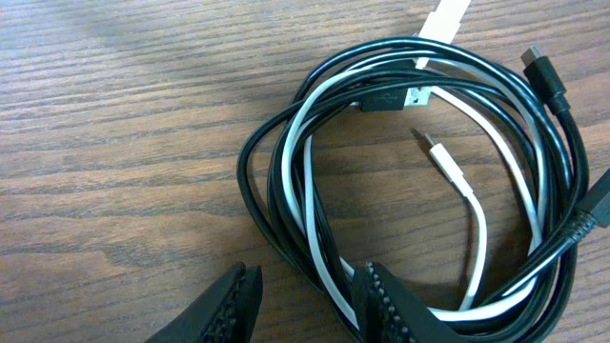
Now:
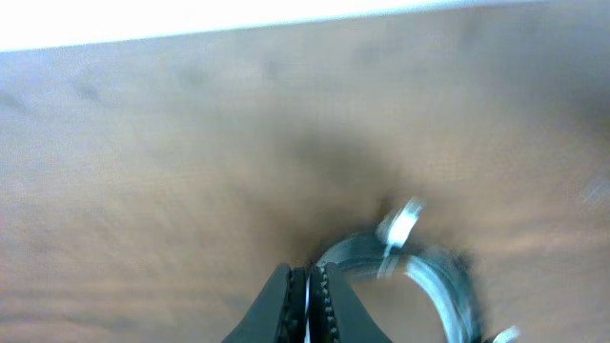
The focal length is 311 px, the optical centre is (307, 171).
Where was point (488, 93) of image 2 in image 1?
out of view
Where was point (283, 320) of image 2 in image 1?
on the gripper
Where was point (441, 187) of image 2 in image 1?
hidden
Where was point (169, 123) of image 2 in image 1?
out of view
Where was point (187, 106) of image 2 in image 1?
out of view
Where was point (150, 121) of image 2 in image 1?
out of view
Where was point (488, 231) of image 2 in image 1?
hidden
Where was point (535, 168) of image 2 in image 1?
out of view
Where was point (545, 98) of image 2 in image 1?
out of view
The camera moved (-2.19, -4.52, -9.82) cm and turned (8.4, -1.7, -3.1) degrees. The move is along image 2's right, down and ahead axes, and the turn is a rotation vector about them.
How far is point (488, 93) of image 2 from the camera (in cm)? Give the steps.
Same point in image 1: out of view, so can't triangulate
Depth ≈ 32.7 cm
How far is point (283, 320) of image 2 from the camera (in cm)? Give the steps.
Same point in image 1: it moves with the camera, so can't triangulate
Depth ≈ 6.7 cm
